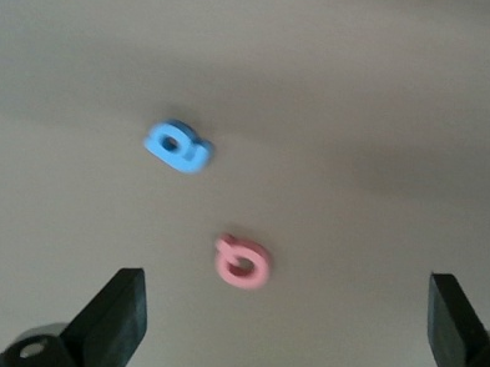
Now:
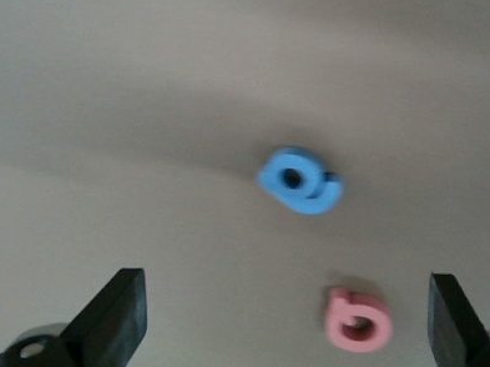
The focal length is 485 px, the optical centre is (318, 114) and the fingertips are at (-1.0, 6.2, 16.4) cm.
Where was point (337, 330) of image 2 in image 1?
[224, 268]
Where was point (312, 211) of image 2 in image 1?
[188, 170]
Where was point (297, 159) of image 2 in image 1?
[173, 129]
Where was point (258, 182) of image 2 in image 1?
[146, 146]
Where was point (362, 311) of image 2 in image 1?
[242, 252]
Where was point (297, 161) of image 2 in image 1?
[173, 131]
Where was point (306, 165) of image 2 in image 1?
[180, 134]
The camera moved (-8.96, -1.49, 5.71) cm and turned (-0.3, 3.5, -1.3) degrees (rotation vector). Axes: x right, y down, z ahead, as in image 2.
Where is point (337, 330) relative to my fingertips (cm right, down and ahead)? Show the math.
Match in image 1: (224, 268)
Lens distortion: small
With the camera's turn undone = (224, 268) rotated by (0.3, -3.5, 1.3) degrees = (190, 265)
Shift in x = 190 - 337 = -147 px
Pixels from centre = 190 - 318 = -128 px
Depth = (focal length * move right - pixels from centre * move ahead) / shift = (485 * (-8.96) - (-128) * 5.71) / (-147) = (-4345.6 - (-730.88)) / (-147) = -3614.72 / (-147) = 24.6 cm
Right of the camera = (x - centre x) * depth / focal length = (337 - 318) * 24.6 / 485 = 1.0 cm
Down from the camera = (y - centre y) * depth / focal length = (330 - 114) * 24.6 / 485 = 11.0 cm
Offset = (right, down, depth) - fingertips = (1.0, 11.0, 24.6) - (-1.0, 6.2, 16.4) = (2.0, 4.8, 8.2) cm
Between the fingers? no
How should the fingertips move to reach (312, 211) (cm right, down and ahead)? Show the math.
Match in image 1: (188, 170)
Lens distortion: small
With the camera's turn undone = (188, 170) rotated by (0.3, -3.5, 1.3) degrees = (155, 165)
Shift in x = 155 - 312 = -157 px
Pixels from centre = 155 - 318 = -163 px
Depth = (focal length * move right - pixels from centre * move ahead) / shift = (485 * (-8.96) - (-163) * 5.71) / (-157) = (-4345.6 - (-930.73)) / (-157) = -3414.87 / (-157) = 21.8 cm
Right of the camera = (x - centre x) * depth / focal length = (312 - 318) * 21.8 / 485 = -0.3 cm
Down from the camera = (y - centre y) * depth / focal length = (211 - 114) * 21.8 / 485 = 4.4 cm
Offset = (right, down, depth) - fingertips = (-0.3, 4.4, 21.8) - (-1.0, 6.2, 16.4) = (0.7, -1.8, 5.4) cm
Between the fingers? no
